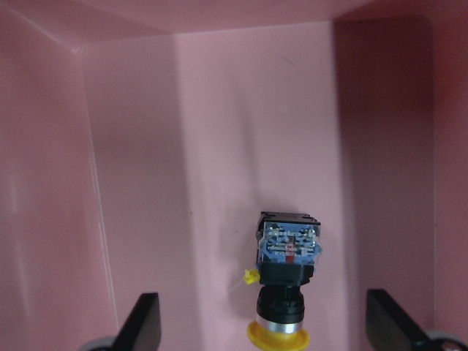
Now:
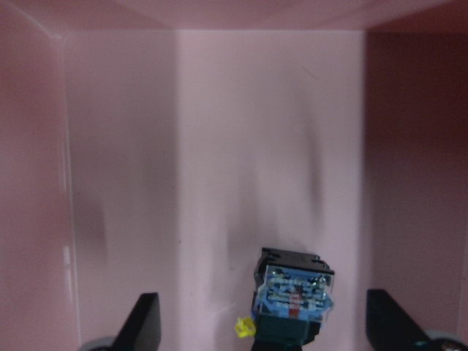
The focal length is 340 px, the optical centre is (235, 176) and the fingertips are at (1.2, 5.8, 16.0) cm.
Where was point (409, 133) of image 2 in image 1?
[378, 105]
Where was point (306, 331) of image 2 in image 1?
[301, 273]
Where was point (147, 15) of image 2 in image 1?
[146, 24]
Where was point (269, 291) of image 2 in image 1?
[268, 243]
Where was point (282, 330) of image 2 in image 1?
[281, 274]
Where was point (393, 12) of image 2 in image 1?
[352, 3]
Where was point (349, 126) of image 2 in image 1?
[325, 103]
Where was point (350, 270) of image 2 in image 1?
[337, 225]
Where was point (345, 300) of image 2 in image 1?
[335, 251]
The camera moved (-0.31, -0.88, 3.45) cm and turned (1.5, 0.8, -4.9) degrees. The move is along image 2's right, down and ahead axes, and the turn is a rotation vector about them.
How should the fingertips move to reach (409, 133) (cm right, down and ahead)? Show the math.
Match in image 1: (378, 105)
Lens distortion: small
With the camera's turn undone = (378, 105) rotated by (-1.5, -0.8, 4.9) degrees = (377, 127)
Parallax in x = 377 - 409 = -32 px
Pixels from centre = 377 - 235 = 142 px
Depth = (focal length * move right - pixels from centre * move ahead) / parallax = (340 * (-0.31) - 142 * 3.45) / (-32) = (-105.4 - 489.9) / (-32) = -595.3 / (-32) = 18.6 cm
Right of the camera = (x - centre x) * depth / focal length = (409 - 235) * 18.6 / 340 = 9.5 cm
Down from the camera = (y - centre y) * depth / focal length = (133 - 176) * 18.6 / 340 = -2.4 cm
From the fingertips = (right, down, depth) - fingertips = (9.5, -2.4, 18.6) - (1.2, 5.8, 16.0) = (8.3, -8.2, 2.6) cm
Would the fingertips close on that exact spot? no
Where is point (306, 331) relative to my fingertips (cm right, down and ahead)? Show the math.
Match in image 1: (301, 273)
Lens distortion: small
With the camera's turn undone = (301, 273) rotated by (-1.5, -0.8, 4.9) degrees = (288, 288)
Parallax in y = 288 - 331 = -43 px
Pixels from centre = 288 - 176 = 112 px
Depth = (focal length * move down - pixels from centre * move ahead) / parallax = (340 * (-0.88) - 112 * 3.45) / (-43) = (-299.2 - 386.4) / (-43) = -685.6 / (-43) = 15.9 cm
Right of the camera = (x - centre x) * depth / focal length = (306 - 235) * 15.9 / 340 = 3.3 cm
Down from the camera = (y - centre y) * depth / focal length = (331 - 176) * 15.9 / 340 = 7.2 cm
From the fingertips = (right, down, depth) - fingertips = (3.3, 7.2, 15.9) - (1.2, 5.8, 16.0) = (2.1, 1.4, -0.1) cm
Would the fingertips close on that exact spot? maybe
